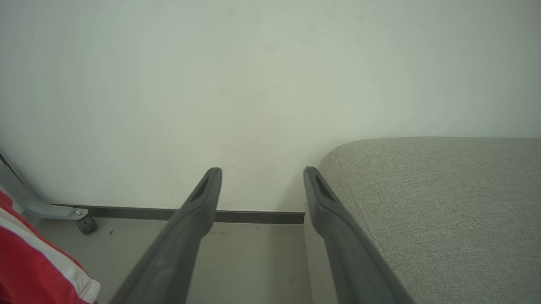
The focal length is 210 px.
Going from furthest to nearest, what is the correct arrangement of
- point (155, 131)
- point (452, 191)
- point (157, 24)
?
point (155, 131)
point (157, 24)
point (452, 191)

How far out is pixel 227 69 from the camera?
40.1 cm

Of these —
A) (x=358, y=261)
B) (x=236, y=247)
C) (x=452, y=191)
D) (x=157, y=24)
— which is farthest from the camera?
(x=236, y=247)

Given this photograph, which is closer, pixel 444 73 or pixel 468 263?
pixel 468 263

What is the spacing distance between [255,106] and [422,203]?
0.337 m

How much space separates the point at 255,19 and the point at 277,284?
22.09 inches

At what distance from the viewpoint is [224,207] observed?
628 mm

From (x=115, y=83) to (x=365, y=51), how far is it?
1.646 feet

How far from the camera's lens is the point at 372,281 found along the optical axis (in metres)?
0.057

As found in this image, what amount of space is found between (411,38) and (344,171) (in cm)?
25.7

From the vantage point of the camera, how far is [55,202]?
2.209 ft

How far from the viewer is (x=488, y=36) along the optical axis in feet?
1.066

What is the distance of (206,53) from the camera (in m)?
0.387

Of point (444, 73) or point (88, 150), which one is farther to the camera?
point (88, 150)

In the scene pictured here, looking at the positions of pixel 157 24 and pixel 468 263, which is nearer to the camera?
pixel 468 263

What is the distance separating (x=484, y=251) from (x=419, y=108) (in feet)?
1.036

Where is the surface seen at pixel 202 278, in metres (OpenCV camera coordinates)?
(-0.168, 0.276, 0.522)

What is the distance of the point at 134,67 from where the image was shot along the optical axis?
41.1 centimetres

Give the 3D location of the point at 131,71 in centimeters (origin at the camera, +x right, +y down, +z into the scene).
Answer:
(-28.1, -20.1, 41.6)

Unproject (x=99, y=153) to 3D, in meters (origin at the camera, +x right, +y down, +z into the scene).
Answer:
(-0.452, -0.044, 0.543)

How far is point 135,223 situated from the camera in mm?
665

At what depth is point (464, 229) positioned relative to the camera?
20.7 cm

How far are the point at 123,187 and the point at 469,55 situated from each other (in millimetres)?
869
